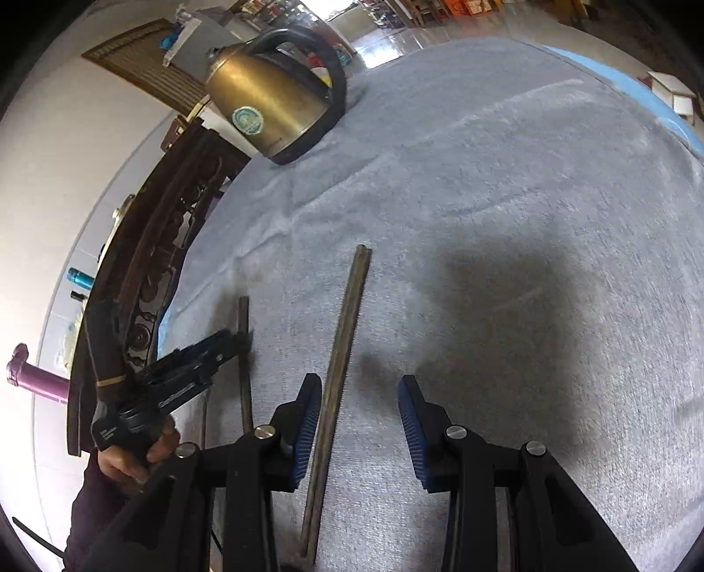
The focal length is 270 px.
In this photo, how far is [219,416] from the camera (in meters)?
0.245

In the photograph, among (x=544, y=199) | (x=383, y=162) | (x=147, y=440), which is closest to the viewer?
(x=544, y=199)

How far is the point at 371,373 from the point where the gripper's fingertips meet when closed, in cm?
3.2

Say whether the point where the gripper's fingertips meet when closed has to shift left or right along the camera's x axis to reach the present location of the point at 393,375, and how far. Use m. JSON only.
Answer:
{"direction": "right", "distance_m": 0.020}

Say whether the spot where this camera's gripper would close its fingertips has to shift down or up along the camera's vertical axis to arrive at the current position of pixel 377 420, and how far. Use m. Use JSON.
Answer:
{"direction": "down", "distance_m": 0.027}

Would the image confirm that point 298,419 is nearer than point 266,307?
Yes

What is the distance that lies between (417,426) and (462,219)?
0.130 m

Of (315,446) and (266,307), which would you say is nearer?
(315,446)

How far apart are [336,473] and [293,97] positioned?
1.362ft

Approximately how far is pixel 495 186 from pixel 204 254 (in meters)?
0.479

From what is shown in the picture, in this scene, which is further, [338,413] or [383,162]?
[383,162]

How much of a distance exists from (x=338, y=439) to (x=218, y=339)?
5.73 inches

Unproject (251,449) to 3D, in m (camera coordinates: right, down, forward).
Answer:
(-0.032, 0.042, 0.069)

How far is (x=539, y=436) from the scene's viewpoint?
94mm

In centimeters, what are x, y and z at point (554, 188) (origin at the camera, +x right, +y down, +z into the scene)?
(12.3, -7.6, 12.2)

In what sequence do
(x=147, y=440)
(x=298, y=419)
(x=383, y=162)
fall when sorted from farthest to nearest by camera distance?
(x=383, y=162), (x=147, y=440), (x=298, y=419)

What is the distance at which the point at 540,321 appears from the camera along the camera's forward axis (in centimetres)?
11.2

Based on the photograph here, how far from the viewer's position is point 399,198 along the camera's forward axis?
19.6 centimetres

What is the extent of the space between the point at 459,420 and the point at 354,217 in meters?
0.174

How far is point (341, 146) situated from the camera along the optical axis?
0.283 metres

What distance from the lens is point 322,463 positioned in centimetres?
15.5

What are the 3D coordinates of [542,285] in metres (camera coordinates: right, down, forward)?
(0.096, -0.013, 0.116)

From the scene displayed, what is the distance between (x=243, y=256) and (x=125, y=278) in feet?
1.194

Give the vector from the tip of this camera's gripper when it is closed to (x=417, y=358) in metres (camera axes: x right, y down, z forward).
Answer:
(0.033, -0.010, 0.017)

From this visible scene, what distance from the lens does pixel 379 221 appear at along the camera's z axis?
19.9 cm

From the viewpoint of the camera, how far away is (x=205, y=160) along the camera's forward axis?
645 millimetres

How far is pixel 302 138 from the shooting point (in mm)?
321
